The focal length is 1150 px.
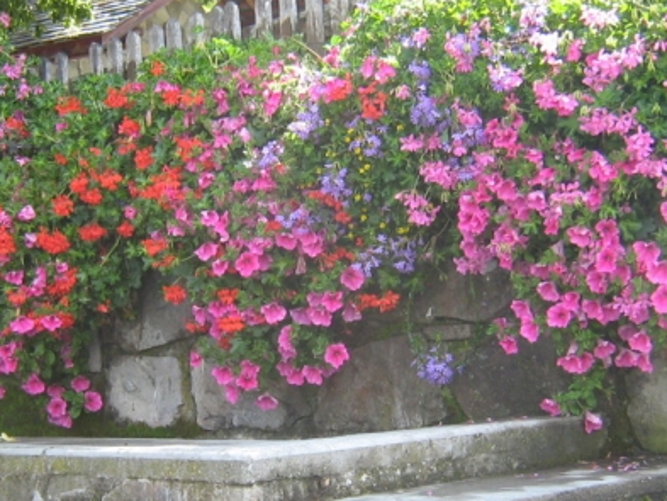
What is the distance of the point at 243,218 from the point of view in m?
3.57

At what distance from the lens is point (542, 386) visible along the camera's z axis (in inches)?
128

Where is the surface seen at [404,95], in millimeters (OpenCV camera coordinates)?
(201, -438, 3308)

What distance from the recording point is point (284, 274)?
353 centimetres

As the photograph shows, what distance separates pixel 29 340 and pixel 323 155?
1.36m

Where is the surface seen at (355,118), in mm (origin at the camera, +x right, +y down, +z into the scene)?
(65, -395, 3472)

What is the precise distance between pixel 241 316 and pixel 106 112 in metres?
1.23

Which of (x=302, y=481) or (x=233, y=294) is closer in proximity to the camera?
(x=302, y=481)

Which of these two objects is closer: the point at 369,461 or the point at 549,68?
the point at 369,461

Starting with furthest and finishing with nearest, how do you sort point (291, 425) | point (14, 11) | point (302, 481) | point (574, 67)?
point (14, 11), point (291, 425), point (574, 67), point (302, 481)

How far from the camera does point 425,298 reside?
353 centimetres

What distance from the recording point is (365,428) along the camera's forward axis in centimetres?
362

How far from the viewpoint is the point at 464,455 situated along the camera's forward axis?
265 centimetres

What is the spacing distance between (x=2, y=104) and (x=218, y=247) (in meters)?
1.55

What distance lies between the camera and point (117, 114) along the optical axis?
431 cm

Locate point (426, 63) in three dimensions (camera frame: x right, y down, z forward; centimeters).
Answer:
(27, -53, 334)

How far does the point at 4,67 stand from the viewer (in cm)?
479

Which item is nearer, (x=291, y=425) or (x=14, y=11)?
(x=291, y=425)

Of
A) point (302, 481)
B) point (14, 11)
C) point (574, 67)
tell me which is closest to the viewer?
point (302, 481)

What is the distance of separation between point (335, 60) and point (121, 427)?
1568 mm

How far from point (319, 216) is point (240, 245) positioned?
0.28 metres

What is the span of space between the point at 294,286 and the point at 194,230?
382 millimetres

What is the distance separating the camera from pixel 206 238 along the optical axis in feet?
12.2
